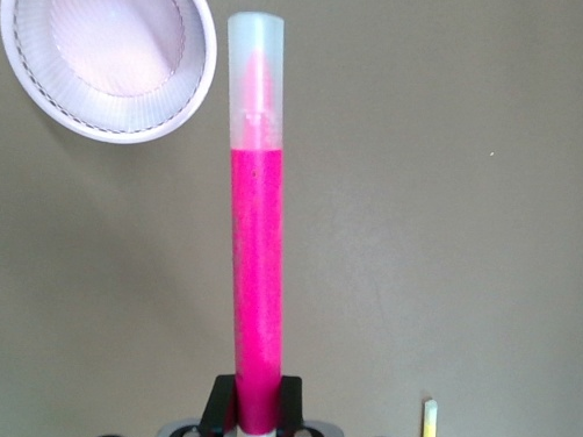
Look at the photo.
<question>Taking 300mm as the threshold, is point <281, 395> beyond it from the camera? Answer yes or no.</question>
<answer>No.</answer>
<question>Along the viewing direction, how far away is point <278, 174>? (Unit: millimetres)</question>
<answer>136mm.</answer>
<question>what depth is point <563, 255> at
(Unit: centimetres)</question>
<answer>52.1cm.</answer>
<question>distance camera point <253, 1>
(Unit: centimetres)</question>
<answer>30.7cm.</answer>
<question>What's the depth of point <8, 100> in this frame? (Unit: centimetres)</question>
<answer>28.3cm.</answer>
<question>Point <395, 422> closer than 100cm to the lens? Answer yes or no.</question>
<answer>Yes.</answer>
